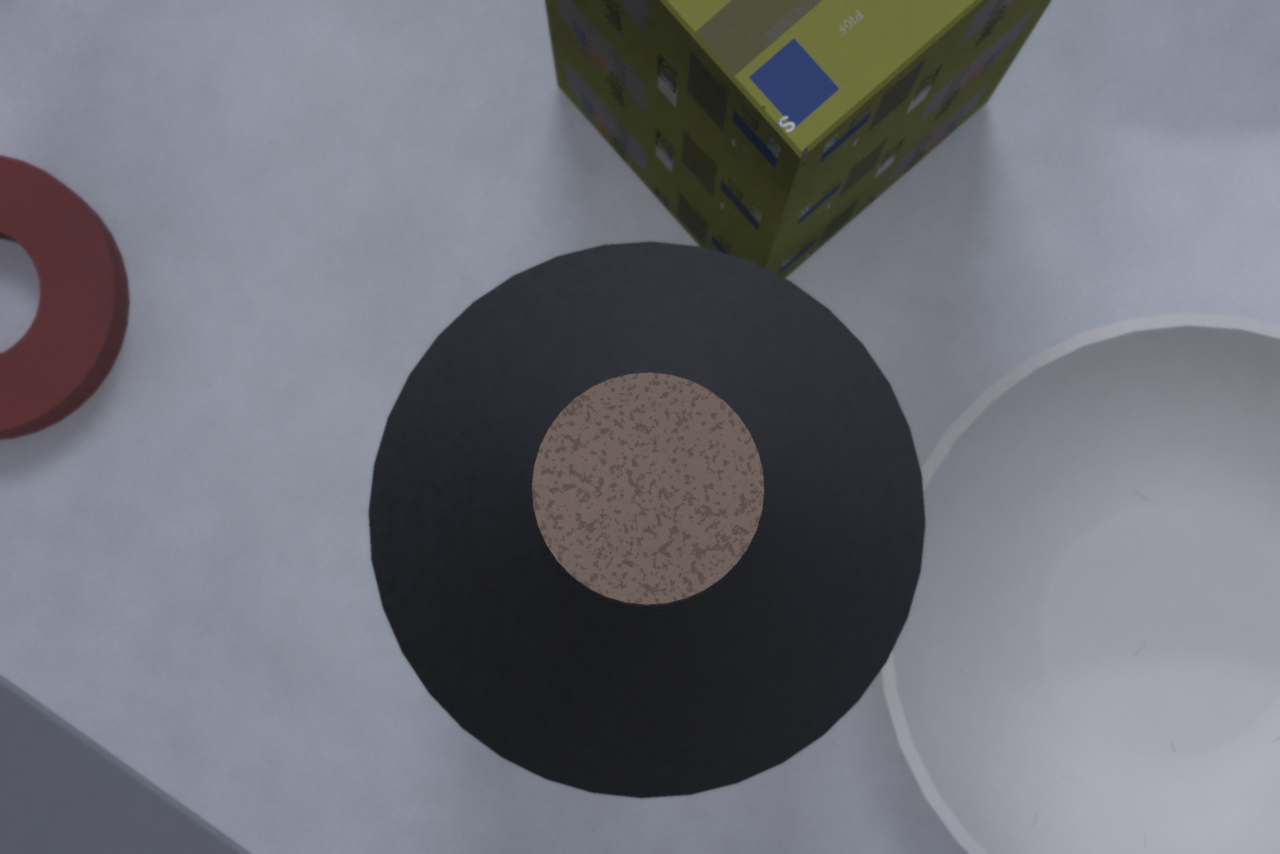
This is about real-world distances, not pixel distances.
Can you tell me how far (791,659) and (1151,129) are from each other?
306mm

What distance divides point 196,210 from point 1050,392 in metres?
0.212

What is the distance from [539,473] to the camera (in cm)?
35.1

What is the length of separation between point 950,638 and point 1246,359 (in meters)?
0.095

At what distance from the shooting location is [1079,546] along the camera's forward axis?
658 mm

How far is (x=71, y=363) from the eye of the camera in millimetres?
646

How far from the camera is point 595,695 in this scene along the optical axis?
1.307 ft

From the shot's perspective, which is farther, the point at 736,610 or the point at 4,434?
the point at 4,434

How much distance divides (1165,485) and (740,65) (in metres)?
0.235

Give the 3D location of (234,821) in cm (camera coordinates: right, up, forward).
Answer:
(-9.8, -9.5, 65.6)

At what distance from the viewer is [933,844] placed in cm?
65.6

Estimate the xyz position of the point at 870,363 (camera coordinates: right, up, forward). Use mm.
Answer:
(36, 10, 430)

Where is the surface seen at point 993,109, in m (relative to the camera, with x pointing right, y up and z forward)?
(0.087, 0.078, 0.670)

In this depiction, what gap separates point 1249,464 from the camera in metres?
0.655

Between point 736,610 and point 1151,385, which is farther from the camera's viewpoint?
point 1151,385

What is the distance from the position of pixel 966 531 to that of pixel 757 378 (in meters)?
0.259

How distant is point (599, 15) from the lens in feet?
1.754

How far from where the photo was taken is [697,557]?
1.150 feet

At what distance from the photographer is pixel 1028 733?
2.137 feet

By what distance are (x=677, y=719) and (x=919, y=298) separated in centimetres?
28.1

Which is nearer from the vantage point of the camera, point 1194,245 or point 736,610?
point 736,610
